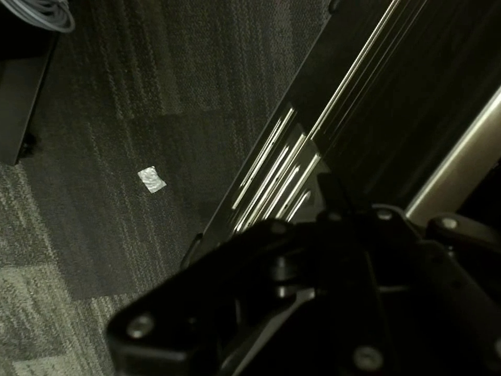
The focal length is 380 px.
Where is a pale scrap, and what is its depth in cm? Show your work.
Location: (152, 179)
Opposite edges: (144, 169), (159, 190)
Apparent size = √((159 − 144)² + (190 − 169)²) = 26 px
Physical size ≈ 6.8 cm
Distance from the camera = focal length × physical size / apparent size = 380 × 6.8 / 26 = 99.4 cm
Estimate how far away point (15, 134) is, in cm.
91.4
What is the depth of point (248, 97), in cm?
95.7
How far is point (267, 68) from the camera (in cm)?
93.3
